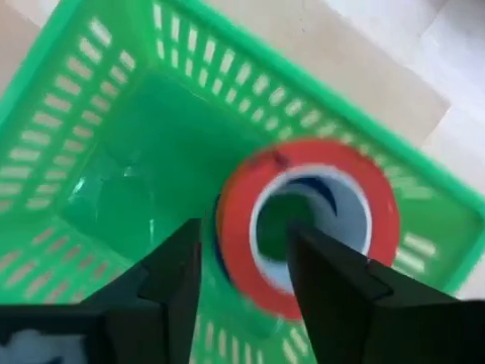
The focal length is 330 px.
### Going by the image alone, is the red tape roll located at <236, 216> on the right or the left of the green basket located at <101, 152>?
right

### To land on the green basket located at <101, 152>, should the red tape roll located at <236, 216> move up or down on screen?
up

